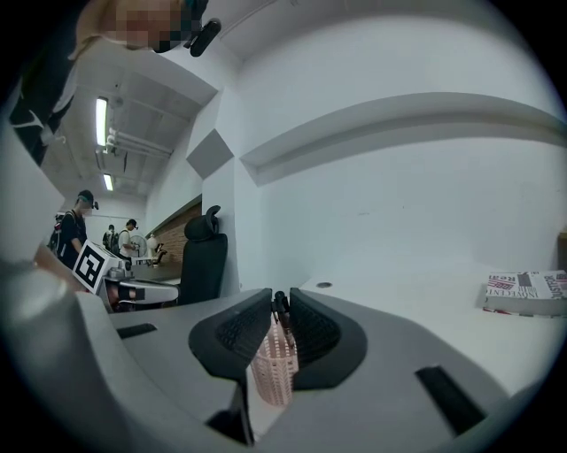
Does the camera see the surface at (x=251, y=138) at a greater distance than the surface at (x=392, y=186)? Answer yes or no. yes
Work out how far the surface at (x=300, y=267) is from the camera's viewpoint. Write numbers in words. sixty-eight centimetres
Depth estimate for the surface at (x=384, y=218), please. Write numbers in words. forty-nine centimetres
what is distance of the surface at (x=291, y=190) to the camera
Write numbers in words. seventy-four centimetres
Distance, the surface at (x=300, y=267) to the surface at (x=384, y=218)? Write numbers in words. forty-seven centimetres
